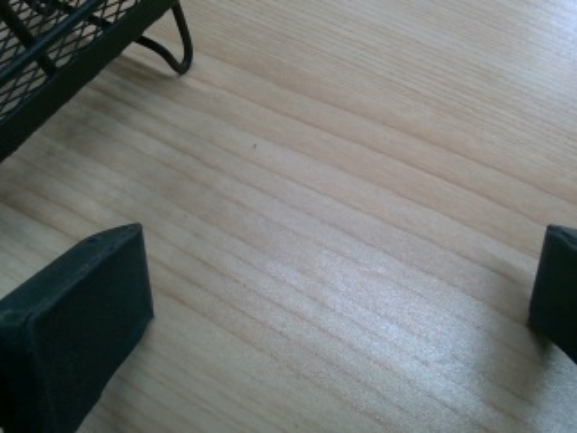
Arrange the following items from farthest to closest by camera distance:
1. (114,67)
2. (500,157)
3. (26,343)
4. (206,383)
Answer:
(114,67)
(500,157)
(206,383)
(26,343)

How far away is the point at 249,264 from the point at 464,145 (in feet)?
0.241

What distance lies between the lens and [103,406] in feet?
0.299

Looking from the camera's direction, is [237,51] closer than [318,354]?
No

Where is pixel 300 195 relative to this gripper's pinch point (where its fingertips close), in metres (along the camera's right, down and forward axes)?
(-0.010, -0.012, 0.000)

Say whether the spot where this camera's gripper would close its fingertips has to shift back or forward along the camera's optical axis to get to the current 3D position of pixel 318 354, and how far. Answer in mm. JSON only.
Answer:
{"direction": "back", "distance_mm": 18}

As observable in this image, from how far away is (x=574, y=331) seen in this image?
7.2 cm

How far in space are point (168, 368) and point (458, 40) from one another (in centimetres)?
13.9

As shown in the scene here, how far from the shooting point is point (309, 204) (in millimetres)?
111

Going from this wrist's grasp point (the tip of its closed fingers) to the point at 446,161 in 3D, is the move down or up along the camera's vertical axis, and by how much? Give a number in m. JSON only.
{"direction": "up", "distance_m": 0.023}

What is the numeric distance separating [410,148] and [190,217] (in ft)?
0.222

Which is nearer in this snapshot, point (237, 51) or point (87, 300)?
point (87, 300)

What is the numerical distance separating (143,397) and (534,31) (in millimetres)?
170

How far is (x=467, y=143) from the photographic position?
0.117 meters

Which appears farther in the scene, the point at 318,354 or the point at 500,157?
the point at 500,157

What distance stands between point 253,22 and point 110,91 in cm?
5.6

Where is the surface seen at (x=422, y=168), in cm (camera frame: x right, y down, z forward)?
(4.0, -1.4, 11.4)

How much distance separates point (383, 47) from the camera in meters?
0.136

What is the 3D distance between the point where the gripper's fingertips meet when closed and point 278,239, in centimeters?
1.7

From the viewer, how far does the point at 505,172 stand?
4.43 inches

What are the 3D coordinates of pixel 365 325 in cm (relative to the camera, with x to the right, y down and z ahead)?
(1.9, 2.7, 9.6)

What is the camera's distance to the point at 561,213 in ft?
0.348

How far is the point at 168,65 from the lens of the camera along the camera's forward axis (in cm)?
13.5

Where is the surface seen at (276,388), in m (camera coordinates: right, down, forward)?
(-0.003, 0.040, 0.091)

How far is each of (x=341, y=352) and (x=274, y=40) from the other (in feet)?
0.351

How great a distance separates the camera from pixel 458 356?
92 mm

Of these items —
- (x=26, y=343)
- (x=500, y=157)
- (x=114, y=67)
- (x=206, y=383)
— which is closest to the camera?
(x=26, y=343)
